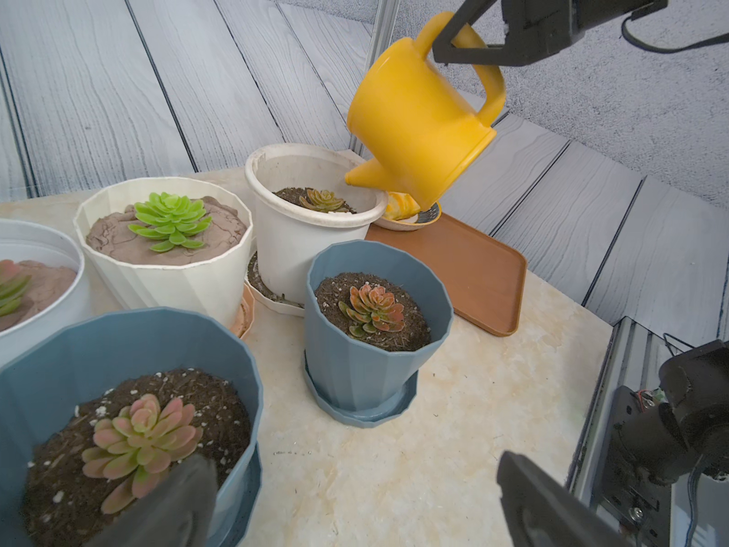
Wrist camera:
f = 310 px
Relative to the camera, the yellow watering can seen at (x=415, y=137) is deeper than the blue pot seen at (x=89, y=370) by 10.7 centimeters.
The distance separating the blue pot seen at (x=89, y=370) and the succulent seen at (x=321, y=199) is roughly 27.2 centimeters.
In this image, the depth of the succulent seen at (x=321, y=199) is roughly 37.8 centimeters.
The camera sees the white pot seen at (x=301, y=247) at a depth of 33.4 centimeters.
